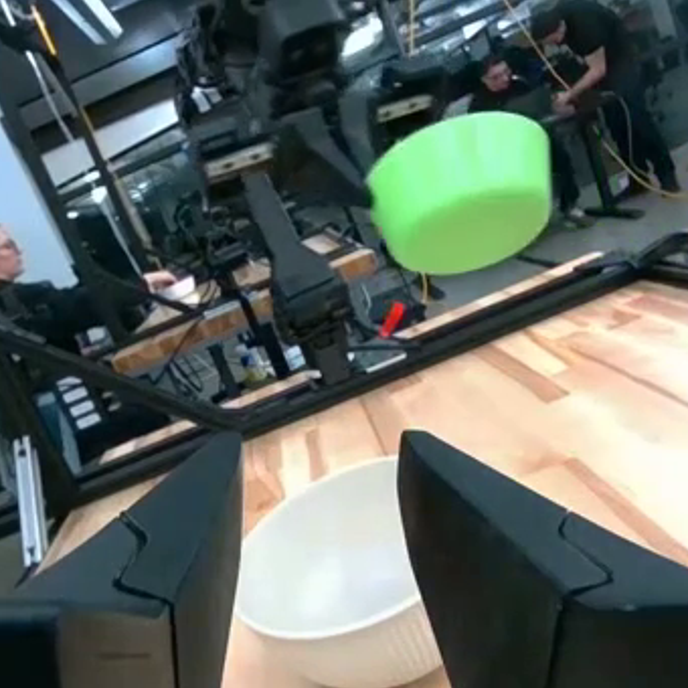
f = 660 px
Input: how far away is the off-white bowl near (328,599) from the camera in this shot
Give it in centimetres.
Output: Approx. 40.0 centimetres
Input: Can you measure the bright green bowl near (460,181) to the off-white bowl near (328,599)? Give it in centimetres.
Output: Approx. 25.4 centimetres
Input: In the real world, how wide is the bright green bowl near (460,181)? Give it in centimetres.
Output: Approx. 9.7 centimetres
